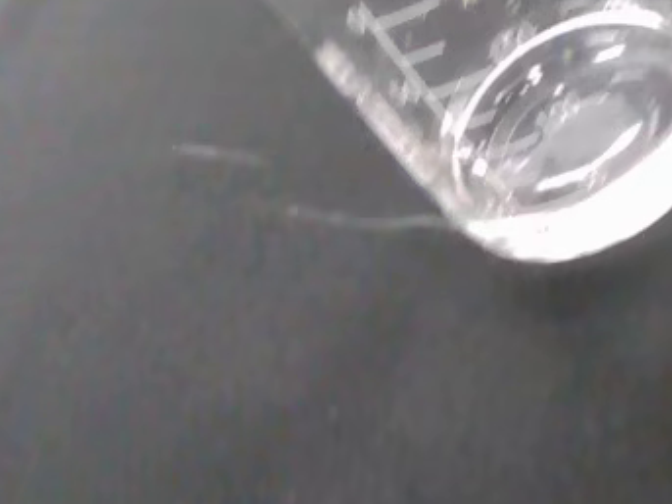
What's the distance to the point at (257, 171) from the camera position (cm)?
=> Depth: 31.5 cm.
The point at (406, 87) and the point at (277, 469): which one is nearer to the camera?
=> Closer: the point at (406, 87)
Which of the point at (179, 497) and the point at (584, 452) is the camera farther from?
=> The point at (179, 497) is further.
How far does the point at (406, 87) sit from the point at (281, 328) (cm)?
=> roughly 8.4 cm
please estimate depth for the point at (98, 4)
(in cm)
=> The depth is 43.6 cm.
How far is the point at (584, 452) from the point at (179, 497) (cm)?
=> My estimate is 9.4 cm.
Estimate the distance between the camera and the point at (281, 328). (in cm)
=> About 27.2 cm.
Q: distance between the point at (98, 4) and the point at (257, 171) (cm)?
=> Around 15.1 cm.
